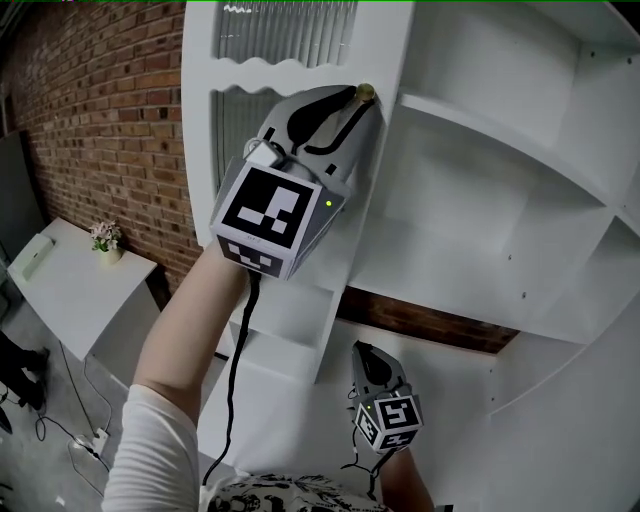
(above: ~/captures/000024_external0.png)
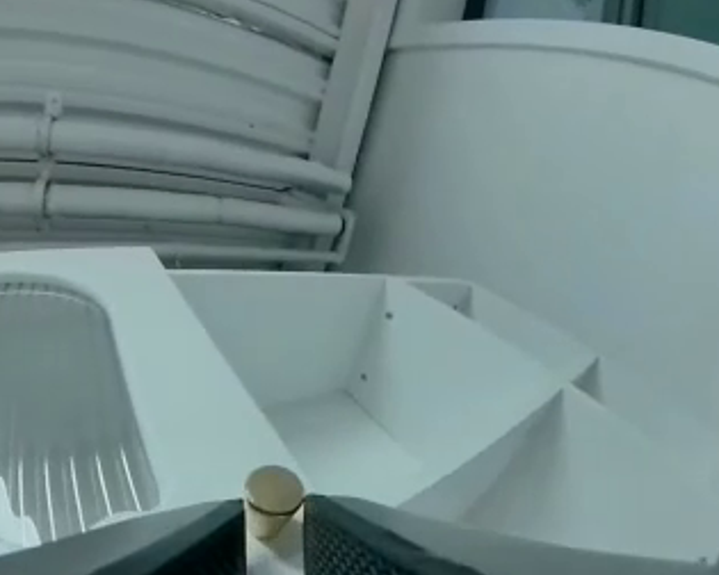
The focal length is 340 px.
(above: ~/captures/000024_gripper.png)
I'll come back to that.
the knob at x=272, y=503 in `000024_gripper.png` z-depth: 10cm.
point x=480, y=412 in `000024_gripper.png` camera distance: 49cm.
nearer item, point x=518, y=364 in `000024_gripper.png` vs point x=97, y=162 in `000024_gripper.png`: Point x=518, y=364 in `000024_gripper.png`.
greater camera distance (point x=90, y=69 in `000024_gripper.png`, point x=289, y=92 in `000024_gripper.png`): Point x=289, y=92 in `000024_gripper.png`.
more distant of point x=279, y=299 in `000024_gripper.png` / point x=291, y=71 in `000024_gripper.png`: Point x=291, y=71 in `000024_gripper.png`.
